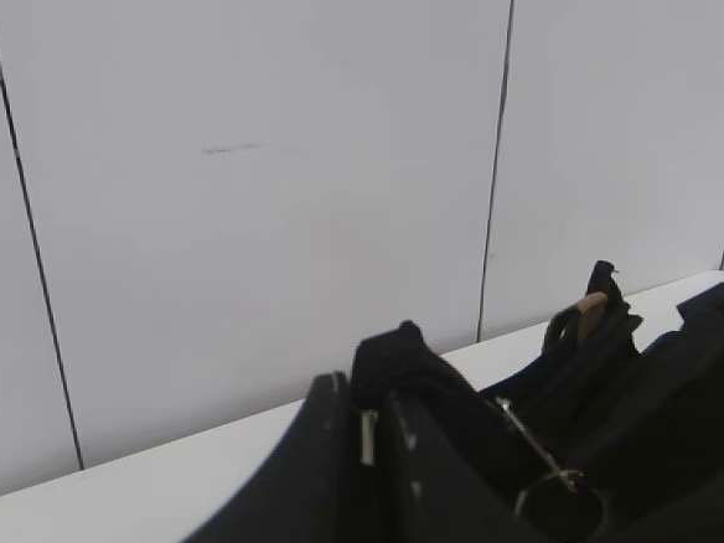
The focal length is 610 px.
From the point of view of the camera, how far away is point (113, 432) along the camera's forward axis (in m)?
0.488

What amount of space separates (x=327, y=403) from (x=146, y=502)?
385mm

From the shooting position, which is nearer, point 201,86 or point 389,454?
point 389,454

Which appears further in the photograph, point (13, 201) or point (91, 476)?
point (91, 476)

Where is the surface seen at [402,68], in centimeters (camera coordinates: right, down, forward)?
(3.4, -17.0, 50.8)

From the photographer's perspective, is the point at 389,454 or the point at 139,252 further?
the point at 139,252

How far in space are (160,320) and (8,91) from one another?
0.192m

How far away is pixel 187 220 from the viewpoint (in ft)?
1.506

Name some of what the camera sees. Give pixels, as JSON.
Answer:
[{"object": "ring", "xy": [560, 502]}]

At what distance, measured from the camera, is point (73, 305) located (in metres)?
0.437

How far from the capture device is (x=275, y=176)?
19.07 inches

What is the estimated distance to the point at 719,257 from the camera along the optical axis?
0.870 m

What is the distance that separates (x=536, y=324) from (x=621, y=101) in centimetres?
26.1

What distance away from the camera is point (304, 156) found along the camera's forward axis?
0.491 m

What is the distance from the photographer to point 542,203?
2.139 ft

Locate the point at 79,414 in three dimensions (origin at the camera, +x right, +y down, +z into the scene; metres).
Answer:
(-0.216, 0.109, 0.469)

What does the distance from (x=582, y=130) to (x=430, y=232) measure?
0.203 metres

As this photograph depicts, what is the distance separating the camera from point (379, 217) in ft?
1.809
